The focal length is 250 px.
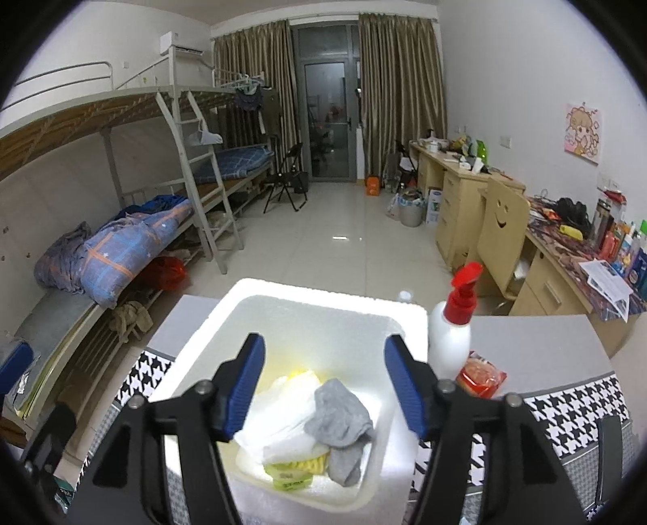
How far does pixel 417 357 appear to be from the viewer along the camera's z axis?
152 millimetres

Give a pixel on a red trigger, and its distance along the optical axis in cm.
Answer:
(461,305), 18.3 cm

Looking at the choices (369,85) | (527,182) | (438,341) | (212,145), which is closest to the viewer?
(438,341)

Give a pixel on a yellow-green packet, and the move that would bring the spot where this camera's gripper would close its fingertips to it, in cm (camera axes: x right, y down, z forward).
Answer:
[291,477], offset (-3.2, 15.5, 4.6)

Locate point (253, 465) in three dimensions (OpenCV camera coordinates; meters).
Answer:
(-0.074, 0.201, 0.196)

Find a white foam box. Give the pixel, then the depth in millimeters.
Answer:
(409, 323), 177 millimeters

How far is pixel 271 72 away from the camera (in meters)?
2.566

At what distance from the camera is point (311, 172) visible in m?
3.644

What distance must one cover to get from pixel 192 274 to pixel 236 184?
1.127 m

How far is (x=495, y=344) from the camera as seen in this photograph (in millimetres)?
323

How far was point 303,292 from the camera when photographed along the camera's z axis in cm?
21.2

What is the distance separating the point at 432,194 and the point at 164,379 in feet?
8.007

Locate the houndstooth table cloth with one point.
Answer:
[566, 416]

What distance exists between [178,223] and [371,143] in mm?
2713

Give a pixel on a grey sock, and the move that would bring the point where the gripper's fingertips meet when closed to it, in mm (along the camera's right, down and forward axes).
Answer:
[340,416], offset (14, 98, 79)

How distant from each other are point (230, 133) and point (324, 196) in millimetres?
1854

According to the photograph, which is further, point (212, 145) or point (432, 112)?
point (432, 112)

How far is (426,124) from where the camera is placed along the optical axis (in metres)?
2.763

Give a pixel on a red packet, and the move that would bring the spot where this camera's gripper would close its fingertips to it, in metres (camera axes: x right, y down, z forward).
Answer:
(481, 374), offset (0.211, 0.097, 0.135)

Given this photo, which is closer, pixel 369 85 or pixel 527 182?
pixel 527 182

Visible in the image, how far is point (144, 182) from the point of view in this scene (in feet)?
6.600

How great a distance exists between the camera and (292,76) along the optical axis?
2621mm

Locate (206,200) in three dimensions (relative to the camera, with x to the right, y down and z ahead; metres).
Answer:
(-0.882, -0.562, 1.650)
